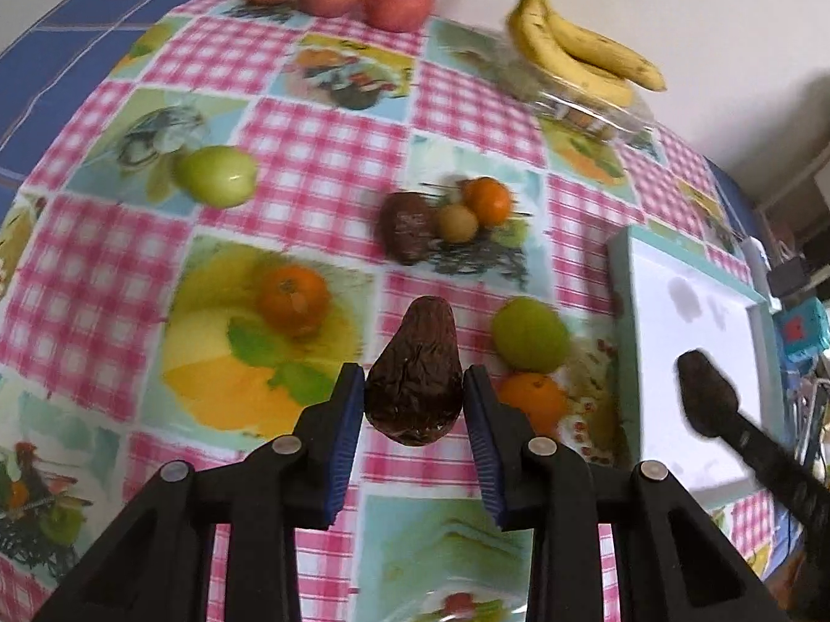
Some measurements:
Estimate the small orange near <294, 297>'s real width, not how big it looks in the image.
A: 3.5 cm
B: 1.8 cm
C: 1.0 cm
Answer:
A
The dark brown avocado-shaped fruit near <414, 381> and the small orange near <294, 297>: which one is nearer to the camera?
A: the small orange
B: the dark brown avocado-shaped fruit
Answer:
B
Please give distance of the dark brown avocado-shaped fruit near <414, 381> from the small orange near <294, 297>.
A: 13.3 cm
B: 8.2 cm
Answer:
B
